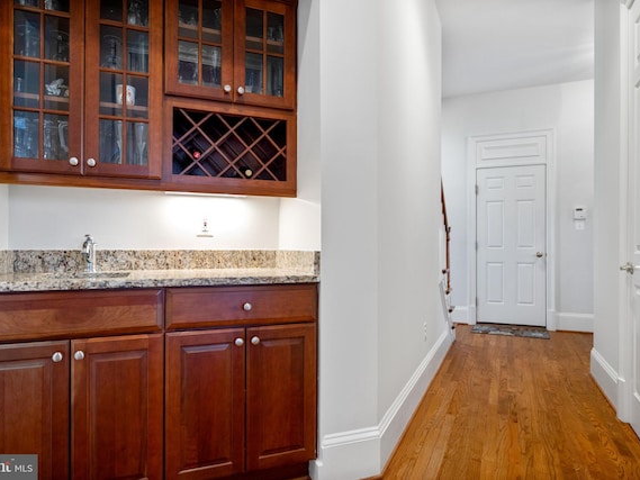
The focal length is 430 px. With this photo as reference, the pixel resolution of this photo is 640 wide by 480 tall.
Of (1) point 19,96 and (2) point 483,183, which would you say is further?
(2) point 483,183

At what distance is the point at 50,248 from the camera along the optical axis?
2043 mm

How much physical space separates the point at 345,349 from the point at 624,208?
1.95 m

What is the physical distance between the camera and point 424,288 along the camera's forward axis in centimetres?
321

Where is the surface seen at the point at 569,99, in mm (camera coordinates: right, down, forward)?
(3016, -1699, 5207)

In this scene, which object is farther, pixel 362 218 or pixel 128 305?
pixel 362 218

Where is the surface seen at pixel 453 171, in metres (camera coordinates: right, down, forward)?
(1.78, -0.91, 5.72)

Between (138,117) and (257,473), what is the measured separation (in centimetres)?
167

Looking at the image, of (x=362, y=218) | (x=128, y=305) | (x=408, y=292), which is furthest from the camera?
(x=408, y=292)

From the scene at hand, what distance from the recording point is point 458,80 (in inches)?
205

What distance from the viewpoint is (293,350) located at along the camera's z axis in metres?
1.89

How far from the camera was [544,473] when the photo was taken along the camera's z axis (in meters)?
1.99

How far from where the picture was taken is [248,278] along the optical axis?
1.81 metres

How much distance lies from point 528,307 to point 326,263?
4.35 metres

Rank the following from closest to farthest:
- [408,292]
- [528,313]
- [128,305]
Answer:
1. [128,305]
2. [408,292]
3. [528,313]

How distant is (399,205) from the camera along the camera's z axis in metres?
2.51

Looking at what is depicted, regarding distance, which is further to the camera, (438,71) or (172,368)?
(438,71)

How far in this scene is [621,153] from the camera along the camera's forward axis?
2631 millimetres

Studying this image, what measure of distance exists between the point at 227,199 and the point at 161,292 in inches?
31.6

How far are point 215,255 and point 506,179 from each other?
14.4 feet

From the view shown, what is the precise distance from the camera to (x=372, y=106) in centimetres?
206

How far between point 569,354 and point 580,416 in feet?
5.36

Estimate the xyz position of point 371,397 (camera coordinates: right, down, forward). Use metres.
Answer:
(0.24, 0.73, 2.01)
